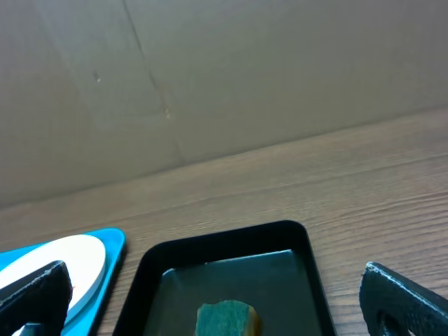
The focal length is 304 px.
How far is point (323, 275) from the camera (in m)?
0.305
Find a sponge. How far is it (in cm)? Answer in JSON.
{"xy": [226, 320], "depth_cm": 25.5}
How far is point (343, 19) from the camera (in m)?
0.504
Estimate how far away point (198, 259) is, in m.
0.360
